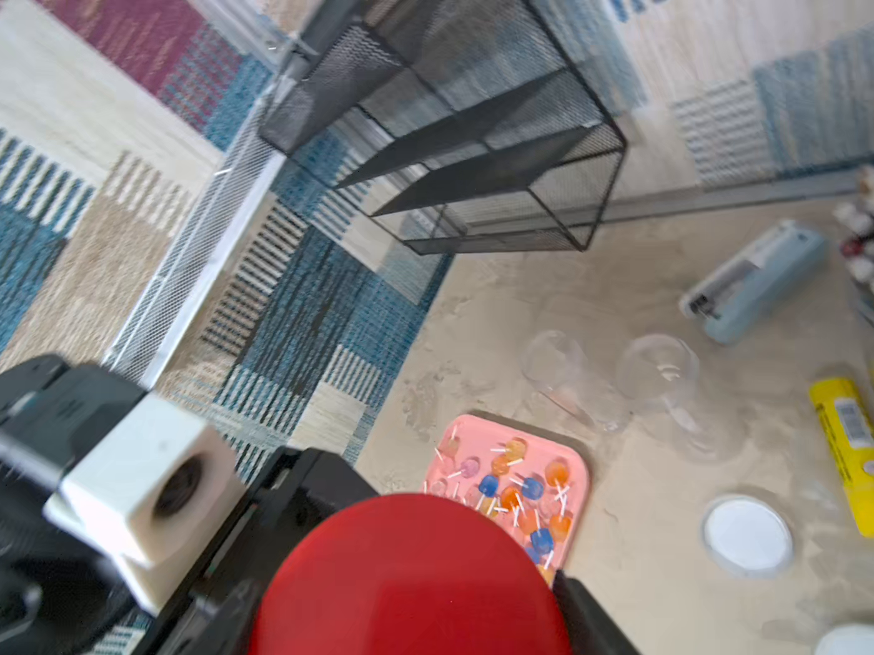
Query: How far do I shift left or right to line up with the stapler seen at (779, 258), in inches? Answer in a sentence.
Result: The sideways correction needed to align the end effector with the stapler seen at (779, 258) is 12.1 inches to the right.
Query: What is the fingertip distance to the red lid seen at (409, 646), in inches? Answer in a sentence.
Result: From the fingertips, the distance to the red lid seen at (409, 646) comes to 0.8 inches.
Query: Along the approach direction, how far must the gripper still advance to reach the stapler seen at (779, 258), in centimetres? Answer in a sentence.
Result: The axial distance from the jaws to the stapler seen at (779, 258) is 29.3 centimetres.
